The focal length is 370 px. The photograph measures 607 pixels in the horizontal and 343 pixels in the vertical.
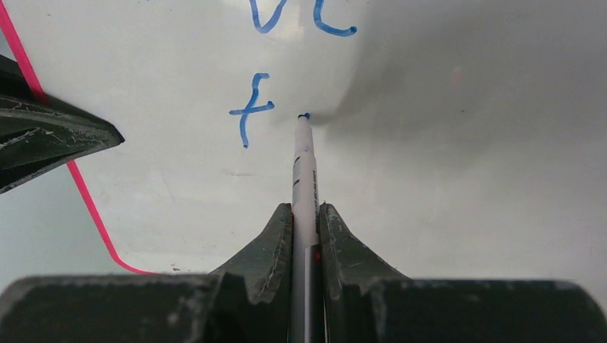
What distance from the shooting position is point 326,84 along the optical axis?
0.167m

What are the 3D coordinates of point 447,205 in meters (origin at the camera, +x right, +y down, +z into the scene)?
(0.086, 0.021, 0.216)

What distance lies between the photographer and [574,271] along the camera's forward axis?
0.815 ft

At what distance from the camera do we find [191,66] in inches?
6.66

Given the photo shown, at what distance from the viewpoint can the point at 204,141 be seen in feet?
0.664

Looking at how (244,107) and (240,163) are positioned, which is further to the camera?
(240,163)

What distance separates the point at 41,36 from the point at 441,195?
8.61 inches

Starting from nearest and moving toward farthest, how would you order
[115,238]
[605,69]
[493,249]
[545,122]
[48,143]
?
[605,69] → [545,122] → [48,143] → [493,249] → [115,238]

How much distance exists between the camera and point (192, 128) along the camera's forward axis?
0.196 m

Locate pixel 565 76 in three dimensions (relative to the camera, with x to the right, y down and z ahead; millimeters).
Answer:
(109, -39, 149)

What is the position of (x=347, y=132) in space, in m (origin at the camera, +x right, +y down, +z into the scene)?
(0.022, -0.020, 0.186)

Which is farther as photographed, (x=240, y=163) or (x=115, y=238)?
(x=115, y=238)

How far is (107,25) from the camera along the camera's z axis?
160 mm

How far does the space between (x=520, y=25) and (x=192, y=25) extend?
0.131 metres

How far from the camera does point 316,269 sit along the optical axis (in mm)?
103

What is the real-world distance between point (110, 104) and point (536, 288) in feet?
0.673

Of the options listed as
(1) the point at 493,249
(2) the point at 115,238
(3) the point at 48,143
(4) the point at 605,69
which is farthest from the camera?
(2) the point at 115,238

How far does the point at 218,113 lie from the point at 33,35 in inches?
3.50

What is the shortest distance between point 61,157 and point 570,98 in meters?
0.258

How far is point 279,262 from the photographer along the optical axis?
8.7 cm

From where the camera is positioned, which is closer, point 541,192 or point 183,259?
point 541,192

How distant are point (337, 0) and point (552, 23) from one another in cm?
8.2

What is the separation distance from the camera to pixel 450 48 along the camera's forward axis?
0.147 m
